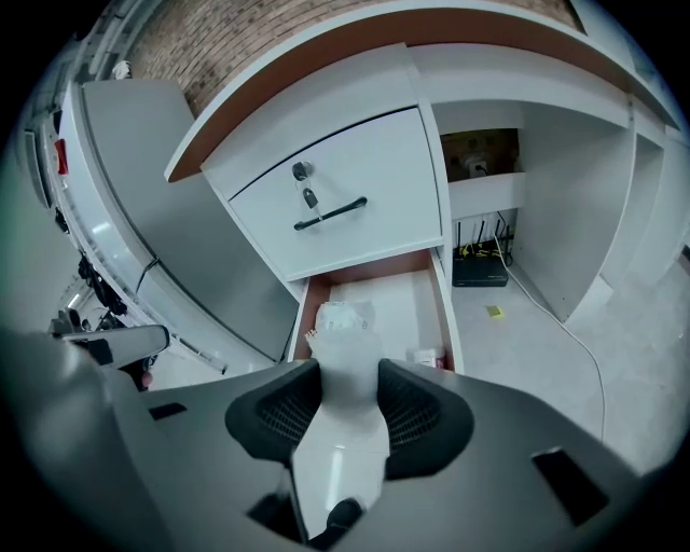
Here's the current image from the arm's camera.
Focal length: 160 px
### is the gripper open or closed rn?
Looks closed on a whitish, translucent item, not fully shut.

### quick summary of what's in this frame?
A wrist-camera view of a gripper with black finger pads over an open drawer in a white desk unit, with a black device with antennas and cables on the floor to the right and a brick-patterned surface at the top.

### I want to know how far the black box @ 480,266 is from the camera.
Approximately 70.8 cm

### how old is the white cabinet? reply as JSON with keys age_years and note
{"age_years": null, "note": "can't tell the cabinet's age from a photo"}

